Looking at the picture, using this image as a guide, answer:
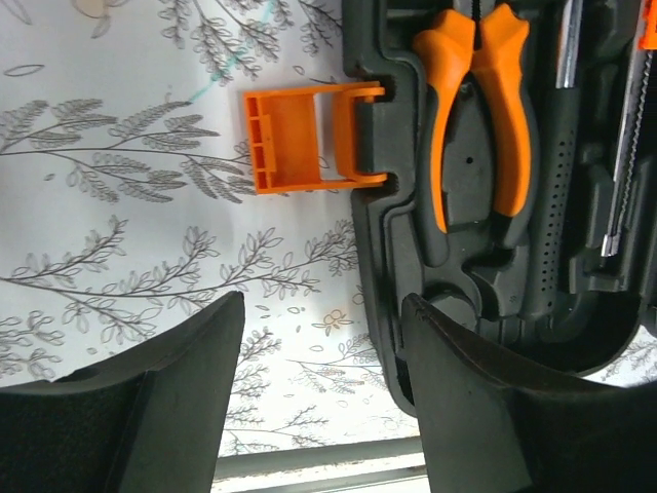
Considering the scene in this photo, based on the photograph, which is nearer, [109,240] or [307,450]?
[109,240]

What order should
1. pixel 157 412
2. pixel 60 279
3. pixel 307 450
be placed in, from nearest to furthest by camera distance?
pixel 157 412
pixel 60 279
pixel 307 450

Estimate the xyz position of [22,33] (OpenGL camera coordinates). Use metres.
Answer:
(-0.094, 0.066, -0.120)

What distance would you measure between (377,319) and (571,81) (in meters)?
0.123

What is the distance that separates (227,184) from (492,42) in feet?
0.354

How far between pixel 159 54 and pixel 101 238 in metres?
0.068

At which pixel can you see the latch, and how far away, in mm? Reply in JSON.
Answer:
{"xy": [298, 139], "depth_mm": 147}

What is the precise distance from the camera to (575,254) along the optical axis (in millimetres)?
186

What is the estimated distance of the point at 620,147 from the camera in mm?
168

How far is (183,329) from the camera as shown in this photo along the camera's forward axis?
105 millimetres

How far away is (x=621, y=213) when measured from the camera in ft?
0.583

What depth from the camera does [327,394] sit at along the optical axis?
0.646ft

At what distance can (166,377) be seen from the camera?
8.0cm

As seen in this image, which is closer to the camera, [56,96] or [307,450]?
[56,96]

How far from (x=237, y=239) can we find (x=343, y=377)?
8.8cm

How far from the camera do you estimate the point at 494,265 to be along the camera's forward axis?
0.587 feet

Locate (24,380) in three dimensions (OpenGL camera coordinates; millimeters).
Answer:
(-118, -49, -151)

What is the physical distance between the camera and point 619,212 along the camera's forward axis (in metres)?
0.177
